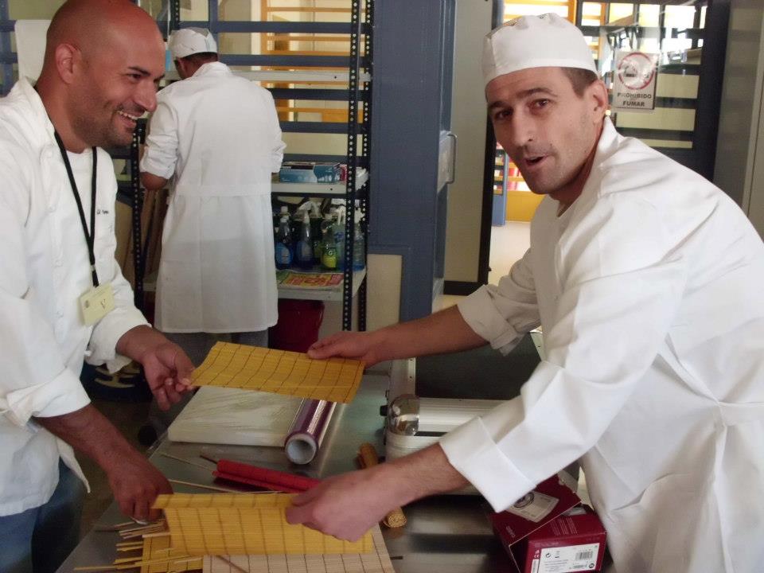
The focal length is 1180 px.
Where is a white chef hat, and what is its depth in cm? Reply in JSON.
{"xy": [535, 46], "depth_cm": 165.3}
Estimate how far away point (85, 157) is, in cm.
182.7
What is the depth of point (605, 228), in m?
1.46
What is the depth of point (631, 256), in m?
1.44
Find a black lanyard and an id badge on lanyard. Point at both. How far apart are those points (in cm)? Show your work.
Black lanyard: pixel (82, 213), depth: about 180.0 cm
Id badge on lanyard: pixel (96, 292), depth: about 183.0 cm
Difference across the image: about 12.1 cm
Depth difference = 183.0 - 180.0 = 3.0 cm
Distance = sqrt(difference across the image^2 + depth difference^2) = sqrt(12.1^2 + 3.0^2) = 12.5 cm
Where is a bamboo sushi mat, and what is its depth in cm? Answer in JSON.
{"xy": [244, 527], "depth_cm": 147.1}
